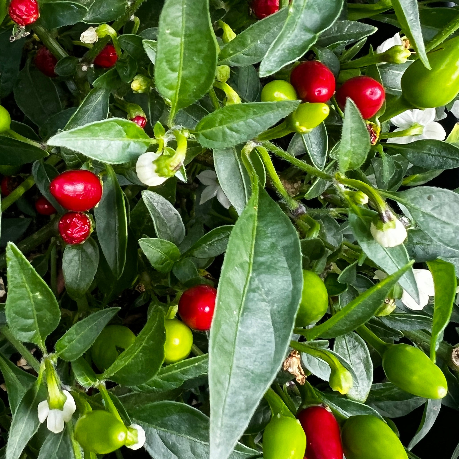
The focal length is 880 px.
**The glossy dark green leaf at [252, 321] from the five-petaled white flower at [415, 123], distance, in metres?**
Approximately 0.132 m

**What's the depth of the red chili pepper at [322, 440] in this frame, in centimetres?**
Approximately 25.0 cm

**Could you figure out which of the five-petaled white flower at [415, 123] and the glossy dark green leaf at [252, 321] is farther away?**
The five-petaled white flower

